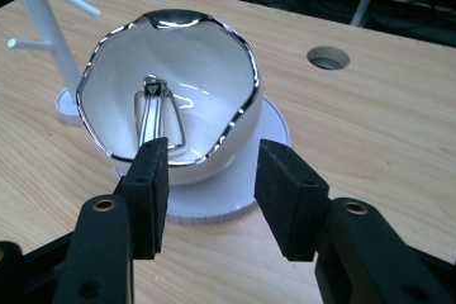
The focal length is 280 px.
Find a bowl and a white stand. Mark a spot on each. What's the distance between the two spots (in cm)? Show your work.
Bowl: pixel (170, 85), depth ≈ 25.8 cm
White stand: pixel (52, 44), depth ≈ 24.6 cm
Difference across the image ≈ 11.1 cm
Depth difference = 25.8 - 24.6 = 1.2 cm
Straight-line distance = √(difference across the image² + depth difference²) = √(11.1² + 1.2²) = 11.2 cm
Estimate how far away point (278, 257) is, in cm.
20.4
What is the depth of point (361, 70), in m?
0.321
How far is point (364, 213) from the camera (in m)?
0.067
